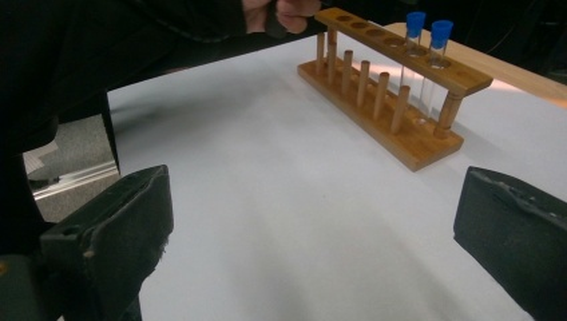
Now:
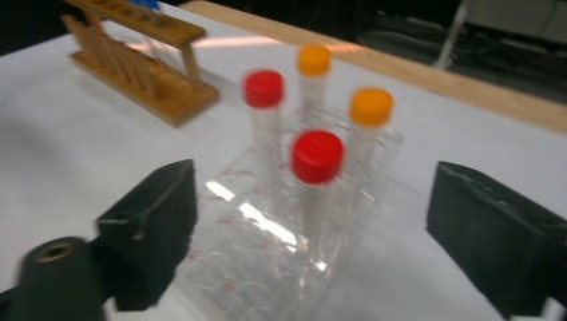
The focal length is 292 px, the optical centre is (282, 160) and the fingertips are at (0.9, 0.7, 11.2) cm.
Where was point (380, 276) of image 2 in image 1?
out of view
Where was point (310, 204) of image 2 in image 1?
out of view
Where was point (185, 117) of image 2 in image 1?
[426, 162]
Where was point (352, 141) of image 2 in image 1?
out of view
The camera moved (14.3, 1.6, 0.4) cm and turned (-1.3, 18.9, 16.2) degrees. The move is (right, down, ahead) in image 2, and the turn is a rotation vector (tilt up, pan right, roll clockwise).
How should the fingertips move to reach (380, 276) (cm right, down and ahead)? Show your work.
Same point in image 1: out of view, so can't triangulate
Depth by eye ≈ 20.1 cm
Right of the camera = (x − centre x) × depth / focal length = (380 − 282) × 20.1 / 292 = 6.7 cm
Down from the camera = (y − centre y) × depth / focal length = (276 − 160) × 20.1 / 292 = 8.0 cm
Offset = (right, down, depth) − fingertips = (6.7, 8.0, 20.1) − (0.9, 0.7, 11.2) = (5.8, 7.3, 8.9) cm
Between the fingers? no
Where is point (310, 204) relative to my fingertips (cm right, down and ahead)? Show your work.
Same point in image 1: out of view, so can't triangulate
Depth by eye ≈ 12.5 cm
Right of the camera = (x − centre x) × depth / focal length = (310 − 282) × 12.5 / 292 = 1.2 cm
Down from the camera = (y − centre y) × depth / focal length = (204 − 160) × 12.5 / 292 = 1.9 cm
Offset = (right, down, depth) − fingertips = (1.2, 1.9, 12.5) − (0.9, 0.7, 11.2) = (0.3, 1.2, 1.3) cm
Between the fingers? maybe
